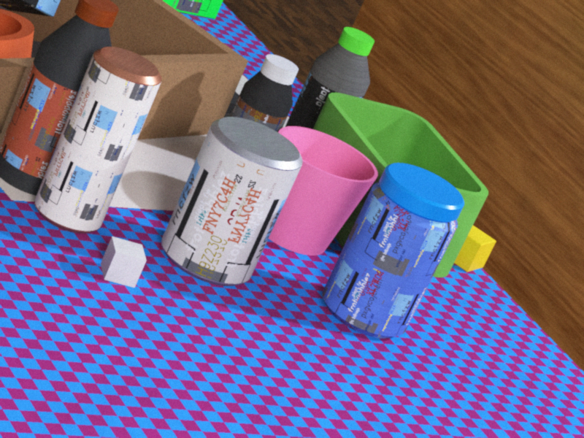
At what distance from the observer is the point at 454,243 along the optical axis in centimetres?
165.2

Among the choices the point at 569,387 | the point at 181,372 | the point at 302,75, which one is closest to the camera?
the point at 181,372

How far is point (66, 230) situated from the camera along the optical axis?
1.45 meters

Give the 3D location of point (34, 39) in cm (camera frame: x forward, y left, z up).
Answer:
(176.6, 23.2, 16.2)

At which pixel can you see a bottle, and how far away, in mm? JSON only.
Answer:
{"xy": [52, 93], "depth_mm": 1451}

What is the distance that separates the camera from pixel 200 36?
5.696 ft

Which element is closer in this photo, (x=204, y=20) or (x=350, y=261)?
(x=350, y=261)

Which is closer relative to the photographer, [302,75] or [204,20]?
[204,20]

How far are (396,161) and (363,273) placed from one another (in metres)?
0.31

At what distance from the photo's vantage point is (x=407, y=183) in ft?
4.83

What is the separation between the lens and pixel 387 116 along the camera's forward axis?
1750 millimetres

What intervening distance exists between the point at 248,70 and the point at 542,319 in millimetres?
399

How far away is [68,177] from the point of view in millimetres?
1432

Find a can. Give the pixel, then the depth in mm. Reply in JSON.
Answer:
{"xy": [231, 201], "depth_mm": 1441}

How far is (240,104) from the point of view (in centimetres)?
167.5

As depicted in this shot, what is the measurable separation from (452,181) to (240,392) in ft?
1.39

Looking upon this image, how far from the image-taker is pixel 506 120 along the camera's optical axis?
2094 millimetres

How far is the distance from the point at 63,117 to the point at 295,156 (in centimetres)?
17.5

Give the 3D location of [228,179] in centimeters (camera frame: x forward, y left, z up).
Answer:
(143.6, 4.6, 2.9)
